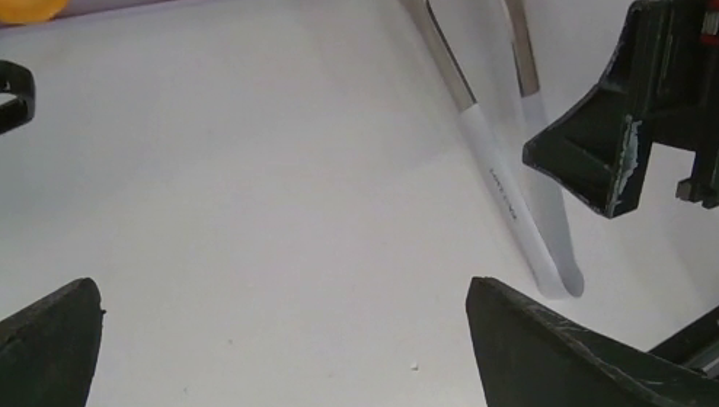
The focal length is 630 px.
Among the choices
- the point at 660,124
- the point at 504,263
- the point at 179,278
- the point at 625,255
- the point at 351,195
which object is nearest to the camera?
the point at 660,124

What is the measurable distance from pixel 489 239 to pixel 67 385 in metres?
0.351

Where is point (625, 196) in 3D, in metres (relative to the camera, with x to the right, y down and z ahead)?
(0.126, -0.003, 0.315)

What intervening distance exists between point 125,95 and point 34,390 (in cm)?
29.9

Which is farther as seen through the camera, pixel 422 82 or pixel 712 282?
pixel 712 282

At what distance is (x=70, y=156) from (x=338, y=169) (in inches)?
6.53

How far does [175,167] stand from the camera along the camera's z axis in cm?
37.3

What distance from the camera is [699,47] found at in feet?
0.942

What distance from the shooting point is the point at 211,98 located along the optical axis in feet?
1.282

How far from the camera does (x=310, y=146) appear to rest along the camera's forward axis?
0.407 metres

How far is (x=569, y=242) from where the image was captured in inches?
18.09

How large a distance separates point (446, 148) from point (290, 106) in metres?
0.112

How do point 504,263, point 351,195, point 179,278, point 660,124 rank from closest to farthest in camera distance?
point 660,124, point 179,278, point 351,195, point 504,263

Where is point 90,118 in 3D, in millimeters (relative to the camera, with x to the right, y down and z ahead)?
(-162, -51, 361)

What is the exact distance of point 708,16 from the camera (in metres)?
0.282

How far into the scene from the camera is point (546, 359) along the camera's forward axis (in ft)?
0.358

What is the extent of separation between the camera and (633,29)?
28.8 centimetres

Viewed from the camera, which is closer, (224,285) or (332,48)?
(224,285)

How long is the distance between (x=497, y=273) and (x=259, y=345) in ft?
0.556

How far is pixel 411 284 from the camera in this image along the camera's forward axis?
16.14 inches

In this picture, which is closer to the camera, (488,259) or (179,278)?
(179,278)

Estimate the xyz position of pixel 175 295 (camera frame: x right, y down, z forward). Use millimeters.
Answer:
(-108, 54, 356)

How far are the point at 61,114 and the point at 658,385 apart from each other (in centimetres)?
35.4
